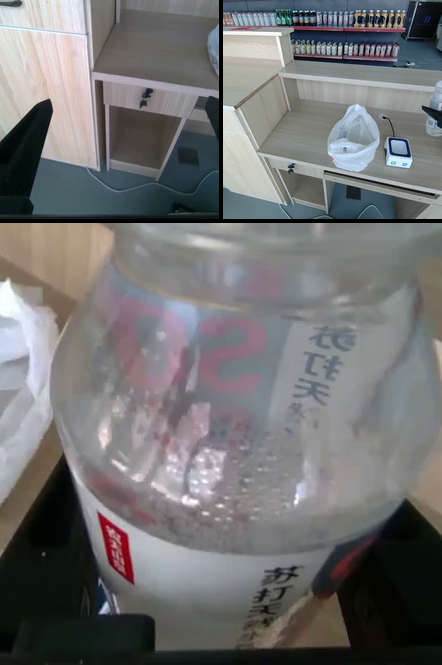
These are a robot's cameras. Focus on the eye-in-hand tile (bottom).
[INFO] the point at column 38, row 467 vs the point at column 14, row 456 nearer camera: the point at column 14, row 456
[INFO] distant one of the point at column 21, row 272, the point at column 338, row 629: the point at column 21, row 272
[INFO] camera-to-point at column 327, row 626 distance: 39.7 cm
